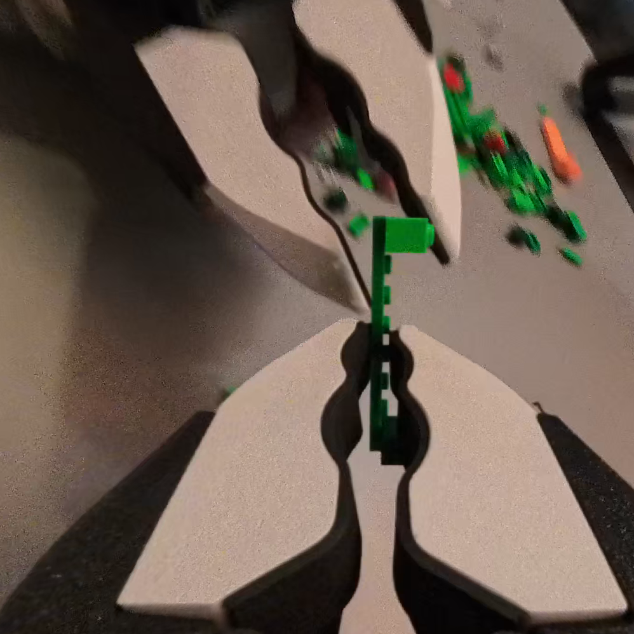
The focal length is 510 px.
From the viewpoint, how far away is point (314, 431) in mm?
89

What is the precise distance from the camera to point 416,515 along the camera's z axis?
0.071 metres

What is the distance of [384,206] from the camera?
0.297 meters

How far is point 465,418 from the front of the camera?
3.50 inches

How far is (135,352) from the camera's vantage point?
196 millimetres

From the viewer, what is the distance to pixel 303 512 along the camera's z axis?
0.073m

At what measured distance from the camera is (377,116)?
14.7 cm

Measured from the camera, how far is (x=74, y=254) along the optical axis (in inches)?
8.30

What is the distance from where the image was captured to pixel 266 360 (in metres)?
0.214
